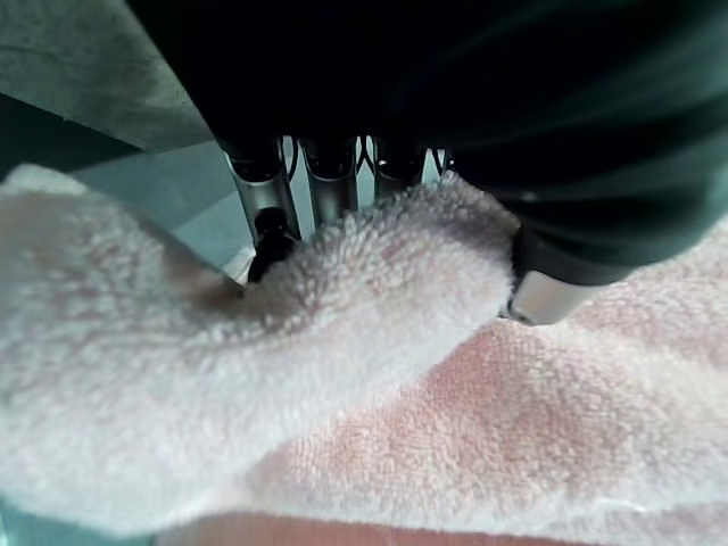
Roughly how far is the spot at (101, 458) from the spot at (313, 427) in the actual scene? 5 cm.
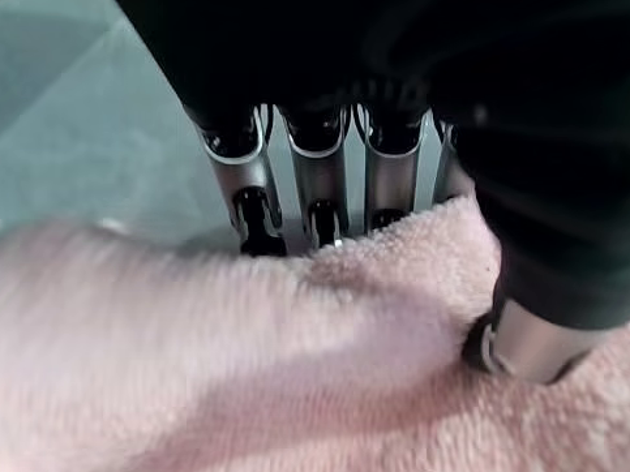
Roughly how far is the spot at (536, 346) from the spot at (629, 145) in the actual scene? 5 cm.
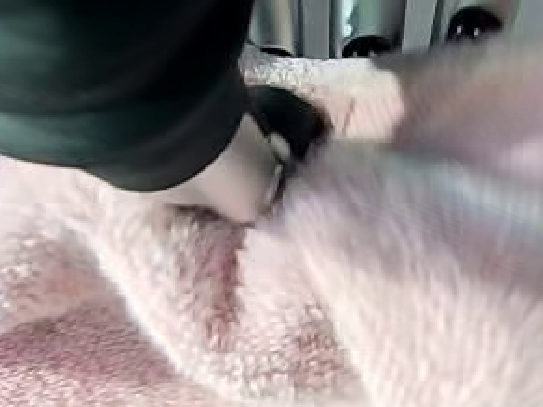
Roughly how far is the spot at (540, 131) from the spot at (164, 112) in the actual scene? 11 cm.
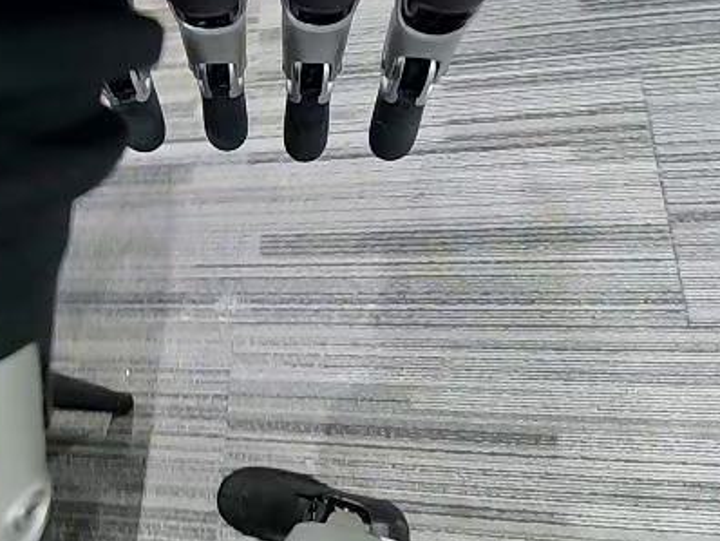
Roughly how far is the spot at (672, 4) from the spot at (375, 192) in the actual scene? 41 cm.
